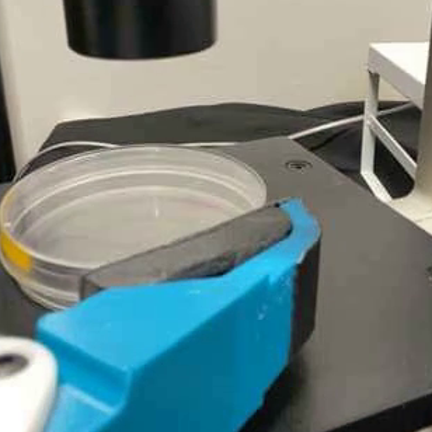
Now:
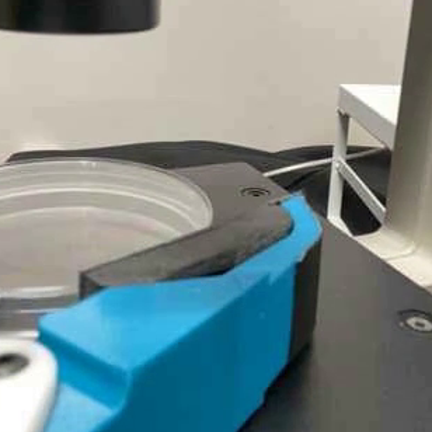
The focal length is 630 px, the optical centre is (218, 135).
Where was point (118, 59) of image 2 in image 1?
hidden
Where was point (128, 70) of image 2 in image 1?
hidden
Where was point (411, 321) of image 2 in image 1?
out of view
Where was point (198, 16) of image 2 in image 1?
out of view
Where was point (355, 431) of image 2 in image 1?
[393, 364]
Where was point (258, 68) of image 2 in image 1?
[287, 28]
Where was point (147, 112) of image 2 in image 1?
[181, 78]
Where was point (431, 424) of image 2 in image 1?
out of view
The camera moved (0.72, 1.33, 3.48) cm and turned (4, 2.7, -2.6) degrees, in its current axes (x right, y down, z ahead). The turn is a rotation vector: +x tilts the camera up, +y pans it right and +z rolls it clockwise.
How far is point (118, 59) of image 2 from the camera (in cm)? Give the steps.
Same point in image 1: hidden, so can't triangulate
Estimated depth ≈ 115.2 cm
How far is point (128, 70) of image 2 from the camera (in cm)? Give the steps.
Same point in image 1: hidden, so can't triangulate
Estimated depth ≈ 116.2 cm
